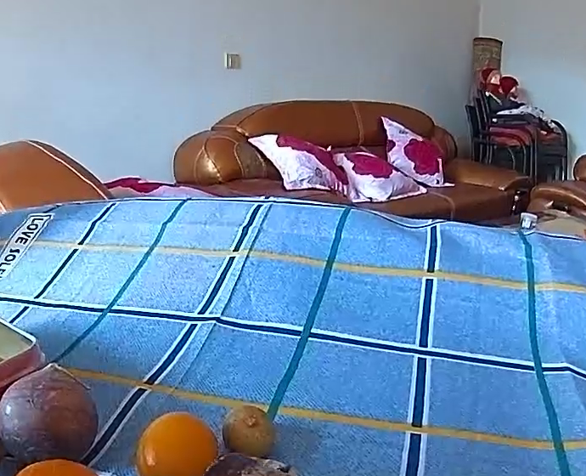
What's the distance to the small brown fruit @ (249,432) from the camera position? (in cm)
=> 22.5
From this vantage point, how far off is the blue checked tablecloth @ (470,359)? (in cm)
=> 31.3
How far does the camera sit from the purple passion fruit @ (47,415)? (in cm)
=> 20.3
